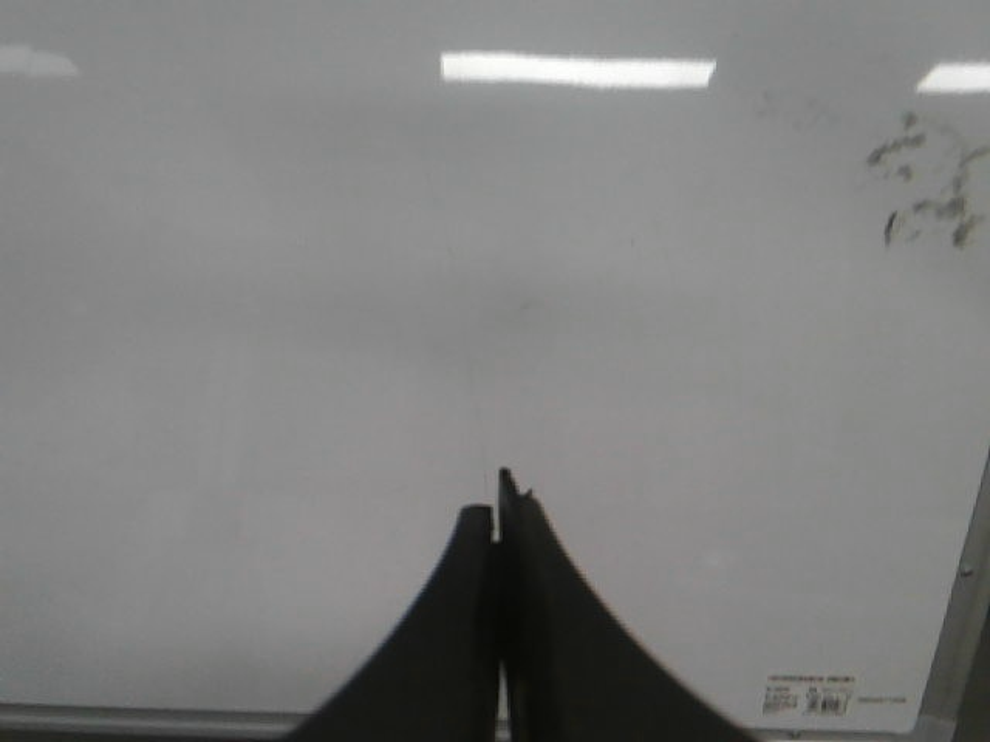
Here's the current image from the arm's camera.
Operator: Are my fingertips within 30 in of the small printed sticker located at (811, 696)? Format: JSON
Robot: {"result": true}
